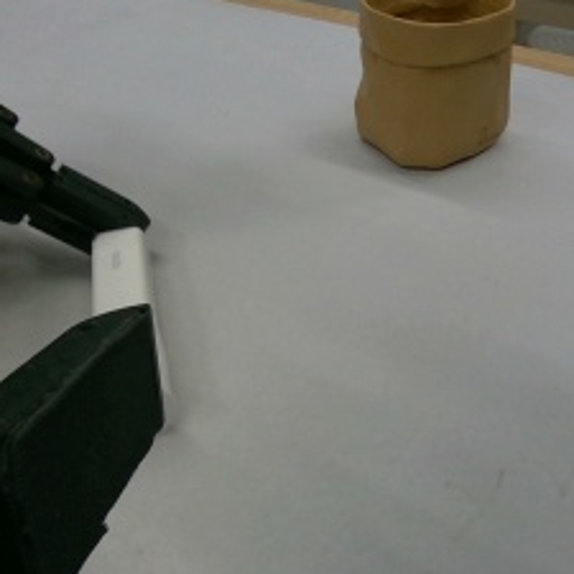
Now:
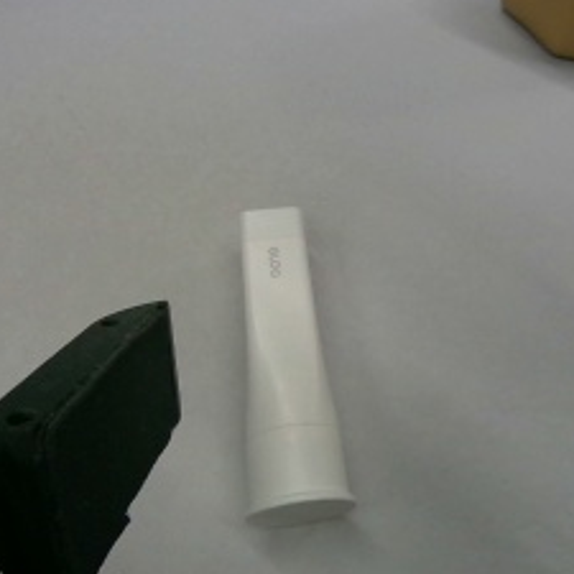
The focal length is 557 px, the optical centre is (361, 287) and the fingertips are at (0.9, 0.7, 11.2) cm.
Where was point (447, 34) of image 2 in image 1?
[310, 159]
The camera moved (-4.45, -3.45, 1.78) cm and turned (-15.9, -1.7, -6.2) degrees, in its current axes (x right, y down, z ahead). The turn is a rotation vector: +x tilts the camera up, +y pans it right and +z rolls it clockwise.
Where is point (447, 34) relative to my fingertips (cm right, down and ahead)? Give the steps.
In image 1: (310, 159)
Lens distortion: small
Without the rotation = (310, 159) rotated by (15.9, 1.7, 6.2) degrees = (347, -24)
Shift in x = 347 - 447 = -100 px
Pixels from centre = 347 - 361 = -14 px
Depth = (focal length * move right - pixels from centre * move ahead) / shift = (557 * (-4.45) - (-14) * 1.78) / (-100) = (-2478.65 - (-24.92)) / (-100) = -2453.73 / (-100) = 24.5 cm
Right of the camera = (x - centre x) * depth / focal length = (447 - 361) * 24.5 / 557 = 3.8 cm
Down from the camera = (y - centre y) * depth / focal length = (34 - 287) * 24.5 / 557 = -11.1 cm
Offset = (right, down, depth) - fingertips = (3.8, -11.1, 24.5) - (0.9, 0.7, 11.2) = (2.9, -11.8, 13.3) cm
Between the fingers? no
